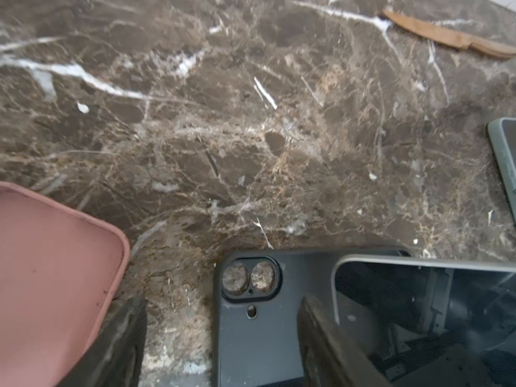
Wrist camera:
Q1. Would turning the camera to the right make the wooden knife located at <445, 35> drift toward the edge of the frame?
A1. no

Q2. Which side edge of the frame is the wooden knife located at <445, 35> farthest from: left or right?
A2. left

